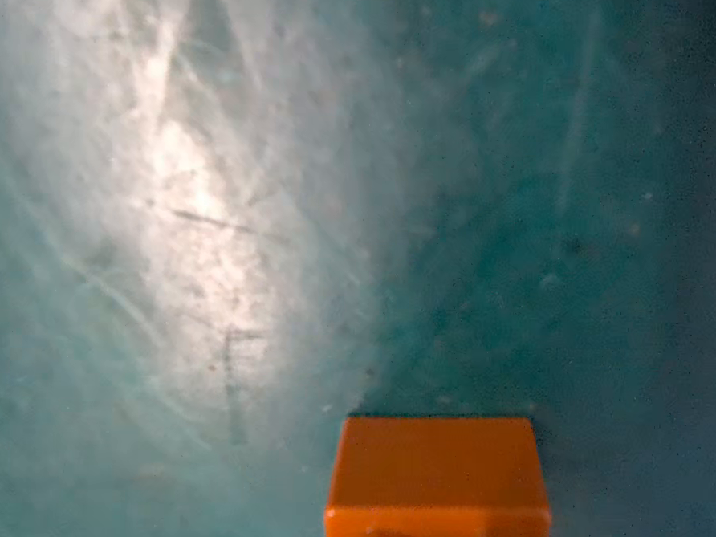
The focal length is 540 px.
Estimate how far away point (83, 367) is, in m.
0.09
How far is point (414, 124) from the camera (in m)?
0.07
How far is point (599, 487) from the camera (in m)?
0.10
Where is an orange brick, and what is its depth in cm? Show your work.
Location: (439, 501)
Edge pixels: (325, 514), (550, 514)
Apparent size = 550 − 325 = 225 px
True size ≈ 3.2 cm
Depth = focal length × true size / apparent size = 540 × 3.2 / 225 = 7.7 cm
